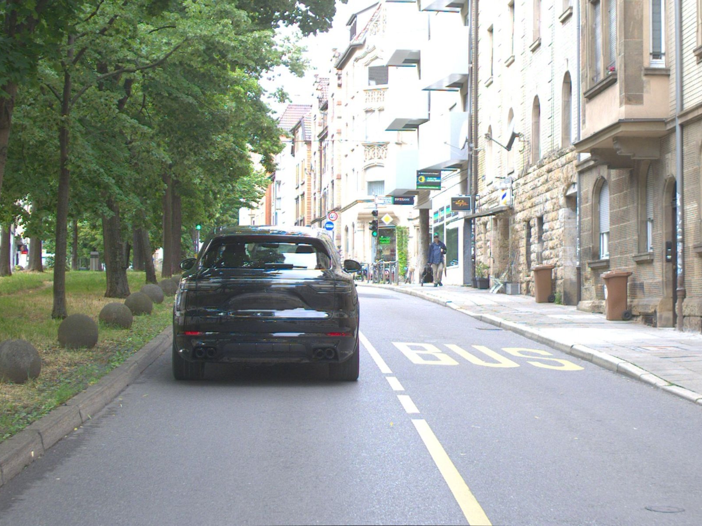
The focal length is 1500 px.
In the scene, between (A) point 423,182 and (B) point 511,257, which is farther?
(A) point 423,182

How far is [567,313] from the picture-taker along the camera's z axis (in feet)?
101

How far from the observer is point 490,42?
5047 cm

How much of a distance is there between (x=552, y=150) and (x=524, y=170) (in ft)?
13.4

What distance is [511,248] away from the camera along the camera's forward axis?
4717 cm

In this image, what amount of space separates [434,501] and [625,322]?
62.8 feet

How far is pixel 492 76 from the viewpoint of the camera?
165 ft

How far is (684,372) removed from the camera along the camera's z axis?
1783 cm

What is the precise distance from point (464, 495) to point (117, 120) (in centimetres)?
1819

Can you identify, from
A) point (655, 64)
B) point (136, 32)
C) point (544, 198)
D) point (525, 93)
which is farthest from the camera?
point (525, 93)

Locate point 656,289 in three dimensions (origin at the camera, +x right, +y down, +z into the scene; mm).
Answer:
(5622, 480, 27621)

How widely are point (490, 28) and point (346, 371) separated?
3659cm

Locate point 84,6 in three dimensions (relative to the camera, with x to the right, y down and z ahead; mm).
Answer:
(-2861, -2744, 16207)

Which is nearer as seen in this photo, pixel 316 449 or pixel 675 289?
pixel 316 449

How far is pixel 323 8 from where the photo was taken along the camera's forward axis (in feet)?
105

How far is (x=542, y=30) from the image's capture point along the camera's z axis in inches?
1632

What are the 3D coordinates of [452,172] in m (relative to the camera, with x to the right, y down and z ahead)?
(3.91, -3.44, 57.78)

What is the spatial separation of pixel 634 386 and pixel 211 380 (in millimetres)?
4896

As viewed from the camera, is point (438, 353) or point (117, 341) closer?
point (117, 341)

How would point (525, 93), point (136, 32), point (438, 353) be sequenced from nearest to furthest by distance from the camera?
point (438, 353) → point (136, 32) → point (525, 93)

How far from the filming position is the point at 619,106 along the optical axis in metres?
27.2

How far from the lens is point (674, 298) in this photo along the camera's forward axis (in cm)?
2627

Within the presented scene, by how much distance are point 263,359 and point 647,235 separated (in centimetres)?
1504
